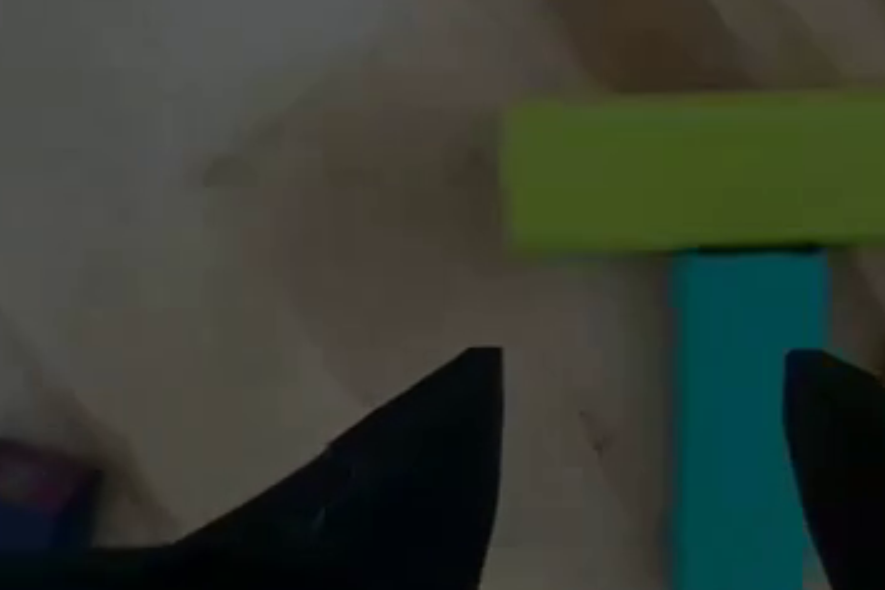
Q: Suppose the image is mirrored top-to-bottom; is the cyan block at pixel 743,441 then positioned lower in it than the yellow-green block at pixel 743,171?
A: no
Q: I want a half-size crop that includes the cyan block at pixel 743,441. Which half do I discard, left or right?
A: left
